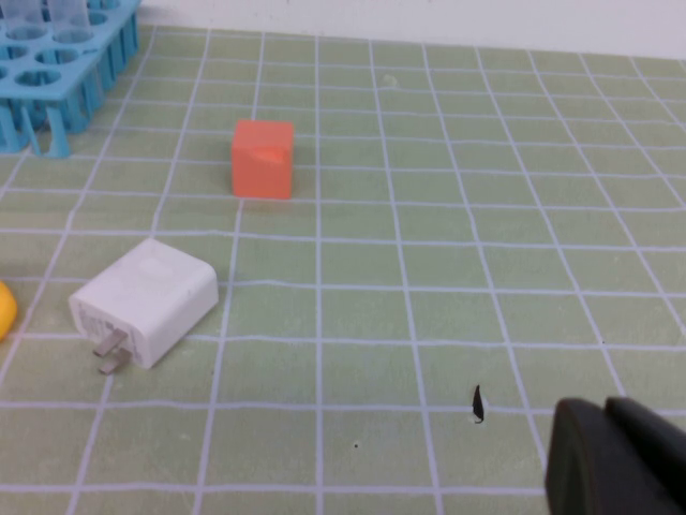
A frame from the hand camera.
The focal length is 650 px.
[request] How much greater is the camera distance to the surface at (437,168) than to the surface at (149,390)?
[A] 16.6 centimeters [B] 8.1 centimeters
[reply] A
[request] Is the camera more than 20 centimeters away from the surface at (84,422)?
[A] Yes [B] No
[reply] A
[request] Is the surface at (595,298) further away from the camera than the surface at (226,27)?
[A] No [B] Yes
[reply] A
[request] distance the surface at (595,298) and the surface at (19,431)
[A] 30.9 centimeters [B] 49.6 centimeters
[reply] A
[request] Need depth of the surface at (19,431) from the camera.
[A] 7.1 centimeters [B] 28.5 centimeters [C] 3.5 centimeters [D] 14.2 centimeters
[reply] B
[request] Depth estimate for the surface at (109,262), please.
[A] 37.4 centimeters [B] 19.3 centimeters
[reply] A
